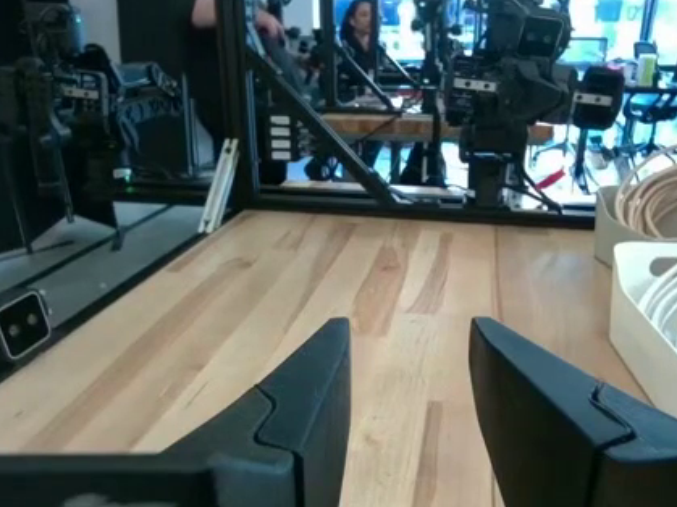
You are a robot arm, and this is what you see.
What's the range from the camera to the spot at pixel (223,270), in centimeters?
I'd say 60 centimeters.
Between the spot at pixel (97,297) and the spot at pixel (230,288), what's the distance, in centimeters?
It's about 13 centimeters.
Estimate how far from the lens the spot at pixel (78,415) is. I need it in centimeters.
Close to 37 centimeters.
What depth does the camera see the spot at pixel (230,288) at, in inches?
Approximately 22 inches.
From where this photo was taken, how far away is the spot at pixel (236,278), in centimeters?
The camera is 58 centimeters from the spot at pixel (236,278).
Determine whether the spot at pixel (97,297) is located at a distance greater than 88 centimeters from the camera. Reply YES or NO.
NO
